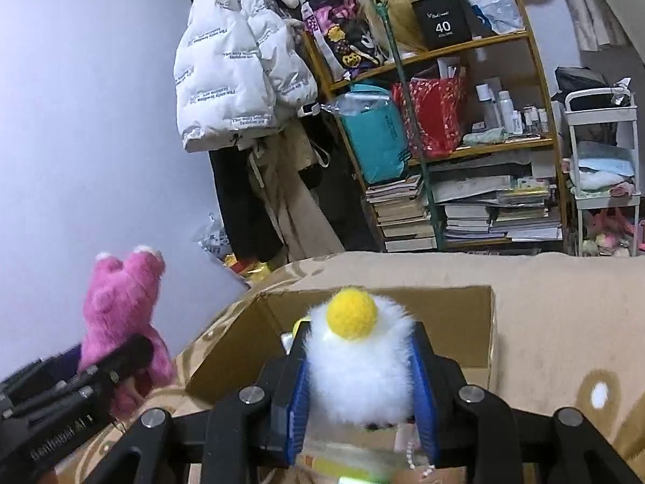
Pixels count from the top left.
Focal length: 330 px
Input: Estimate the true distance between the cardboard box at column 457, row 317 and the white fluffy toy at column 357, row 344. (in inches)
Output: 7.7
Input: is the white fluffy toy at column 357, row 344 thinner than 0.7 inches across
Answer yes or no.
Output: No
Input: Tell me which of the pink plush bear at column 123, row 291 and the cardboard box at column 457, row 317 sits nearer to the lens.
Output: pink plush bear
